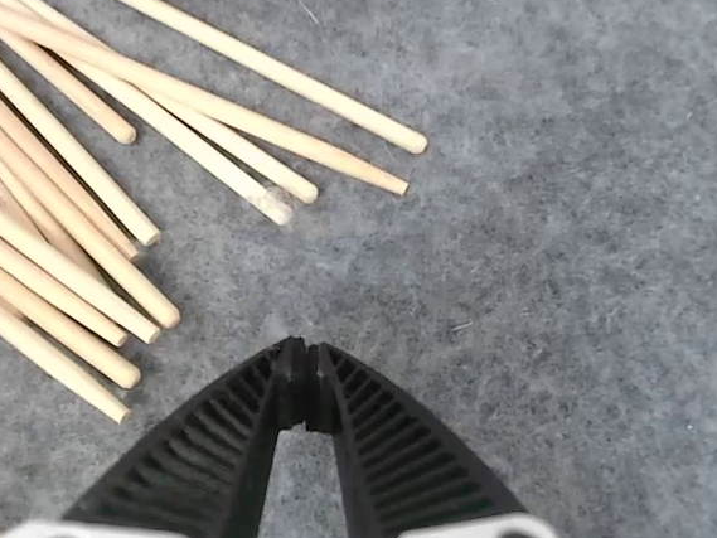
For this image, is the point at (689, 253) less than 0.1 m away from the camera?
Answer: no
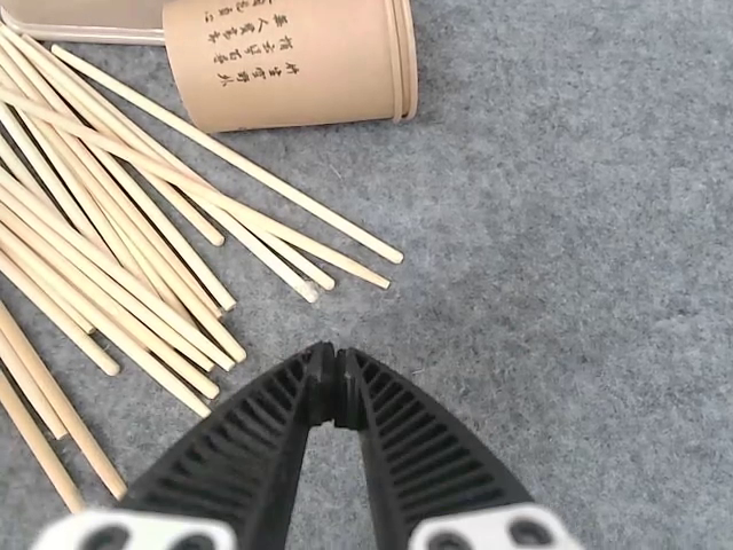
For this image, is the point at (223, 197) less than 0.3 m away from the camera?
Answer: yes
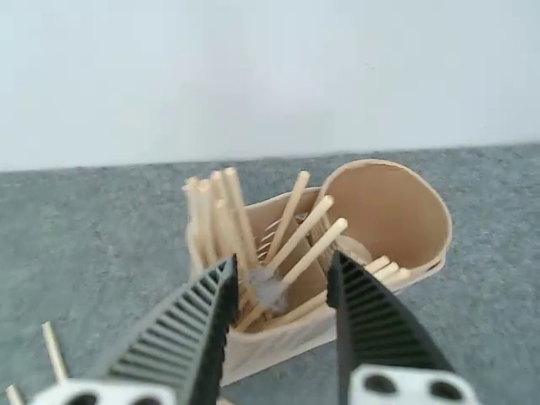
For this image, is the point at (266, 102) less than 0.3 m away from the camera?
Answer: no
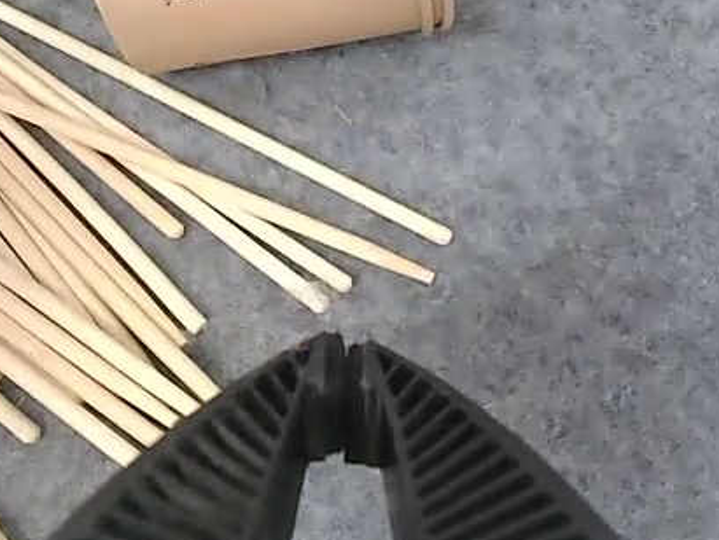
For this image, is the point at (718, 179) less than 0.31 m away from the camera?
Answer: yes
